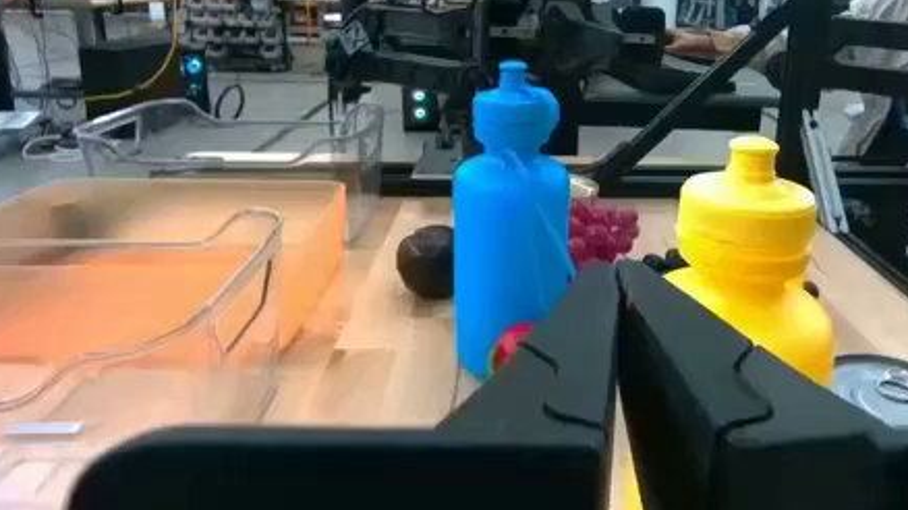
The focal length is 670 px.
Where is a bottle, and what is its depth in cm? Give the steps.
Pixel: (511, 183)
Endpoints: (455, 219), (566, 219)
Size in the image = 566 - 455 = 111 px
Actual size ~ 6.6 cm
Depth = focal length * actual size / size in the image = 670 * 6.6 / 111 = 39.8 cm
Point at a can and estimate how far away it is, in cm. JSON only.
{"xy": [888, 386], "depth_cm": 38.2}
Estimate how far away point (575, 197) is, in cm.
66.1
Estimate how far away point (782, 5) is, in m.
0.742
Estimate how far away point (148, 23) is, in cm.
487.9
